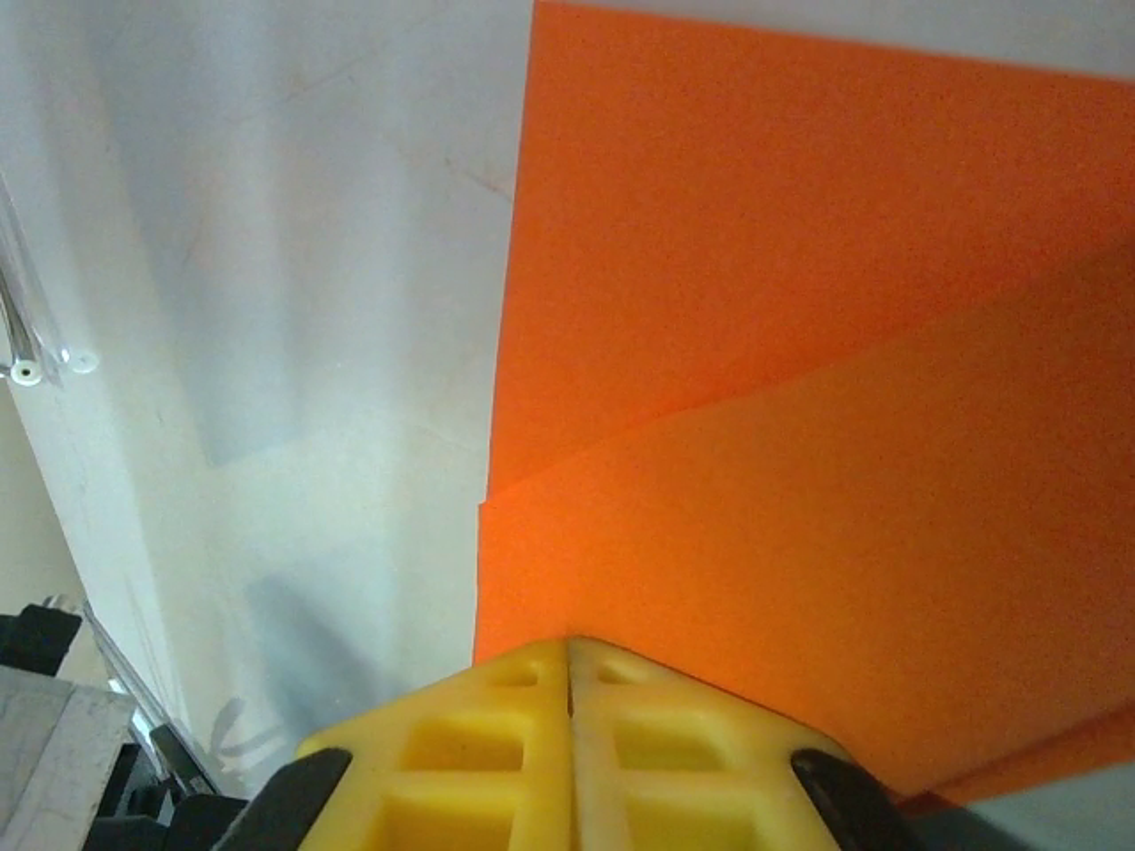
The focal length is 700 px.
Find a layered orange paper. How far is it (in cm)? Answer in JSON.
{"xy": [813, 417], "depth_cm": 5.9}
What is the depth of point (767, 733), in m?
0.067
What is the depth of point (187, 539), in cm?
24.0
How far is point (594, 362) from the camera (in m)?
0.074
